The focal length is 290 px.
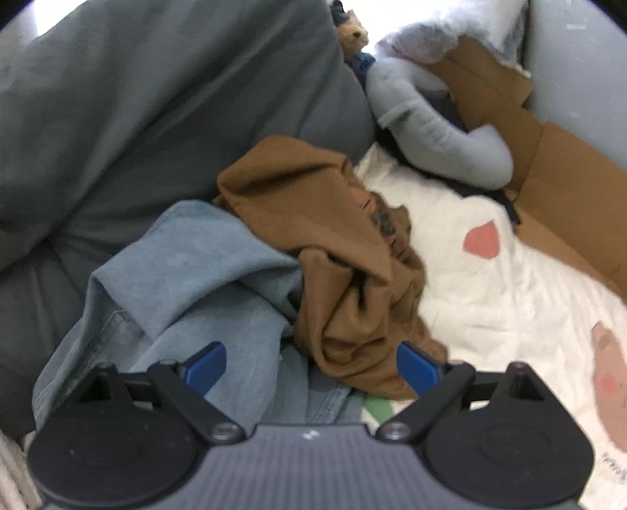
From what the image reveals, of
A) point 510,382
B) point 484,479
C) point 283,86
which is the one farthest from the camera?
point 283,86

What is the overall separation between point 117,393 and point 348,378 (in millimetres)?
206

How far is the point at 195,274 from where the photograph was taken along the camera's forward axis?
0.630 ft

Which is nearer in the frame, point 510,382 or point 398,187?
point 510,382

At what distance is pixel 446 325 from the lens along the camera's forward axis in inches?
12.63

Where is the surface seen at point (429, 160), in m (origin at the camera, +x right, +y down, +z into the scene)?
(0.176, -0.172, 0.377)

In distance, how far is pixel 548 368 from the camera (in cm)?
27.6

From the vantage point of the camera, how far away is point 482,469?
4.1 cm

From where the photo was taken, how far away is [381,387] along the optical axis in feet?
0.843

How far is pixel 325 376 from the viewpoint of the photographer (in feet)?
0.849

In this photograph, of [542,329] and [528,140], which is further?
[528,140]

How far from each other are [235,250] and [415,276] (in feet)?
0.732

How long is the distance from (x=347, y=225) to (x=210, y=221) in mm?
123

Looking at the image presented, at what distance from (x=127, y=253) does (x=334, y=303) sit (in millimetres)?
175

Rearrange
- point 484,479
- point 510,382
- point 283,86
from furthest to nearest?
point 283,86
point 510,382
point 484,479

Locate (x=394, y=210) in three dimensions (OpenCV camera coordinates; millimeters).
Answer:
(109, -86, 357)

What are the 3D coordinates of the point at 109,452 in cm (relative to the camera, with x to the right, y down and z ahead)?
(-4.4, 3.8, 4.3)

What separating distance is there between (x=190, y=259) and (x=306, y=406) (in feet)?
0.508

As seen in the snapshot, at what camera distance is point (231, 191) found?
0.282 metres

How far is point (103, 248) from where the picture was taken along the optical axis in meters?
0.242

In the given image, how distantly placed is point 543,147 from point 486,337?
0.414 m

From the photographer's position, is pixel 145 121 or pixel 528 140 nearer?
pixel 145 121

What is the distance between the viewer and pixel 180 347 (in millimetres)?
174
